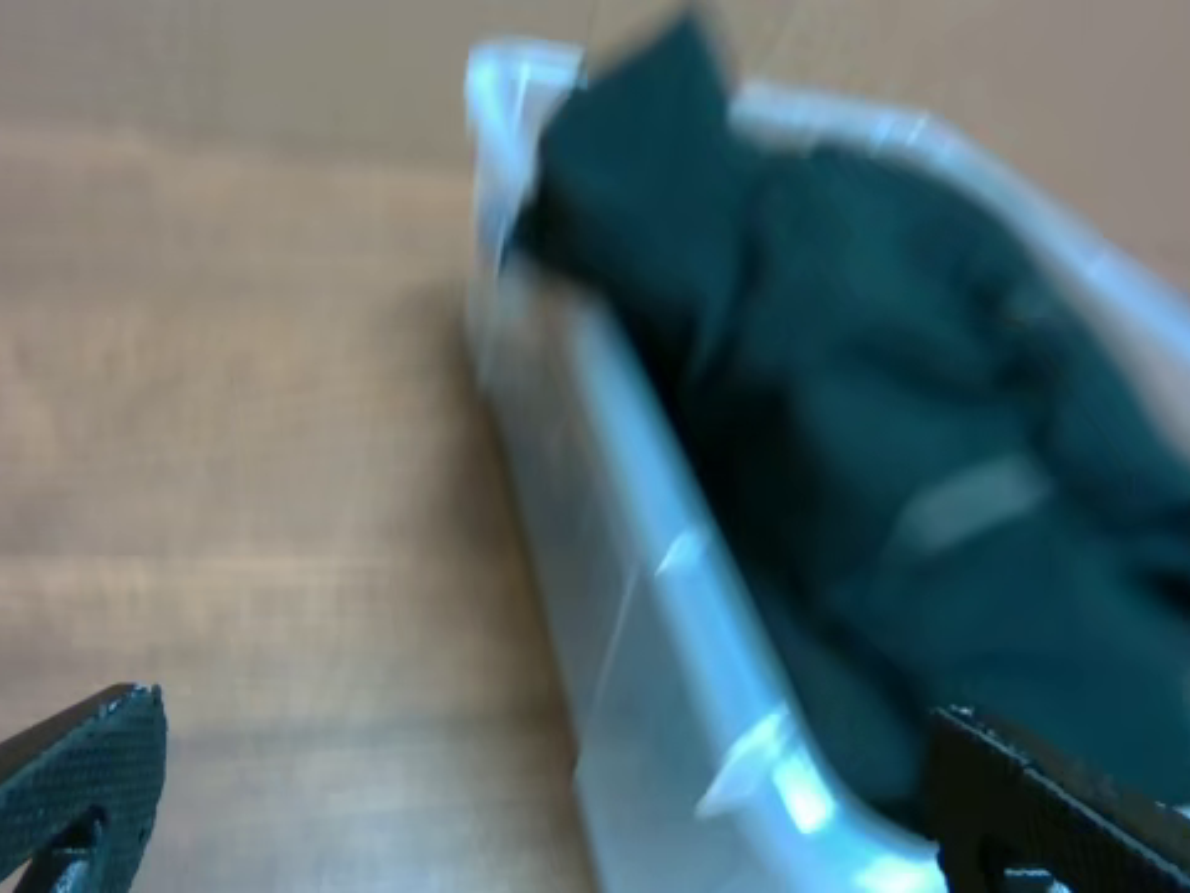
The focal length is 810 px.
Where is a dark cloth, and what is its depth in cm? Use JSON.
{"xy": [891, 385], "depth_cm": 19.6}
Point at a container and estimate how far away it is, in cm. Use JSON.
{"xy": [665, 755], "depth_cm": 18.7}
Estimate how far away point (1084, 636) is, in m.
0.17
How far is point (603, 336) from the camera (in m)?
0.22
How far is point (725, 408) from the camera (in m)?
0.19
